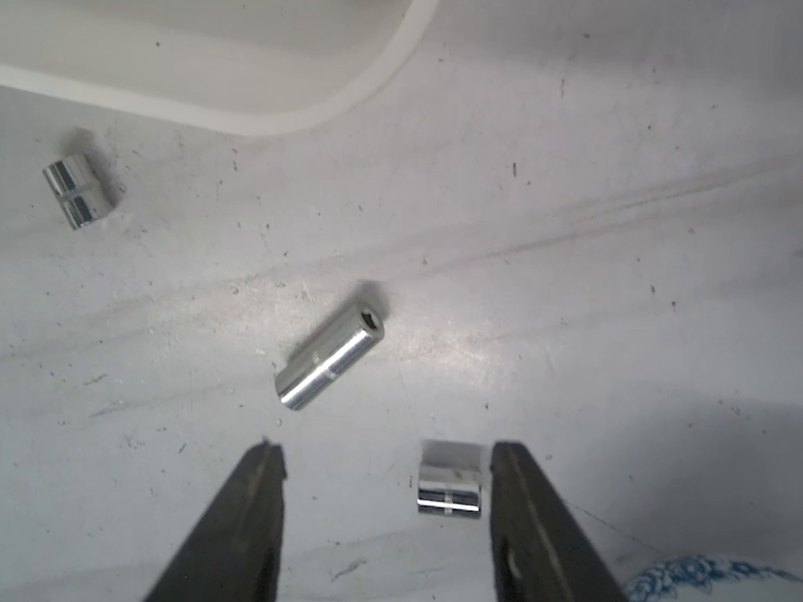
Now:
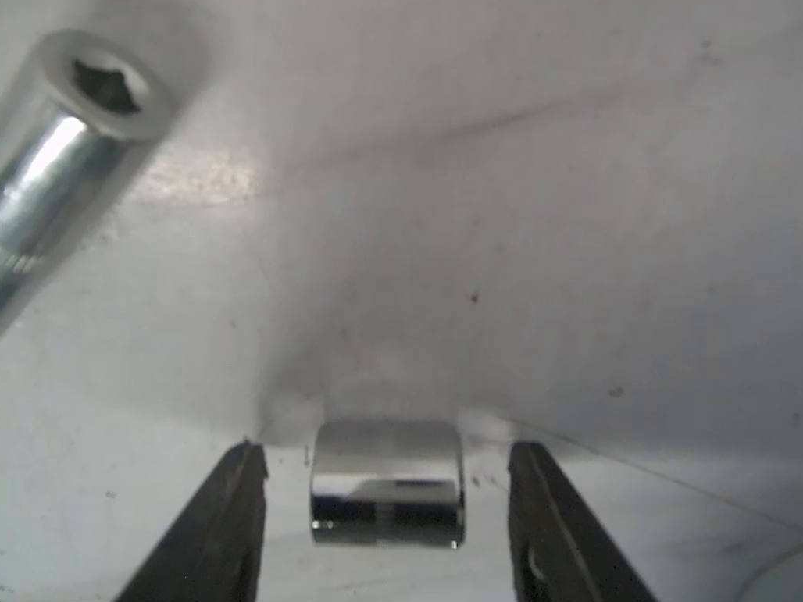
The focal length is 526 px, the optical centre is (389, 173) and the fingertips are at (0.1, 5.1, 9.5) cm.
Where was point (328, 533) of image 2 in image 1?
[424, 508]
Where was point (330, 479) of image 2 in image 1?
[428, 482]
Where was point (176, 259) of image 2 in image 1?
[371, 380]
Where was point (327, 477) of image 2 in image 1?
[427, 481]
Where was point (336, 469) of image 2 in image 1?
[430, 479]
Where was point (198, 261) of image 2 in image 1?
[379, 381]
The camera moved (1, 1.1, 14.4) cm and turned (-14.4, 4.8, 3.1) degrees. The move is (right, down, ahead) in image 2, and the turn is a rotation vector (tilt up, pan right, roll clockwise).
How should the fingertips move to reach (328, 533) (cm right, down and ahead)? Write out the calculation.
In image 1: (424, 508)
Lens distortion: small, but non-square pixels can throw off triangulation
Depth by eye ≈ 9.0 cm
Right of the camera ≈ -1.0 cm
Down from the camera ≈ 5.7 cm
From the fingertips = (right, down, depth) - fingertips = (-1.0, 5.7, 9.0) - (0.1, 5.1, 9.5) = (-1.1, 0.6, -0.5) cm
Is that point where the fingertips would close? yes
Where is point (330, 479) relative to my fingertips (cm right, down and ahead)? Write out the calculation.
In image 1: (428, 482)
Lens distortion: small, but non-square pixels can throw off triangulation
Depth by eye ≈ 9.0 cm
Right of the camera ≈ -1.0 cm
Down from the camera ≈ 4.9 cm
From the fingertips = (right, down, depth) - fingertips = (-1.0, 4.9, 9.0) - (0.1, 5.1, 9.5) = (-1.1, -0.2, -0.5) cm
Is that point where the fingertips would close? yes
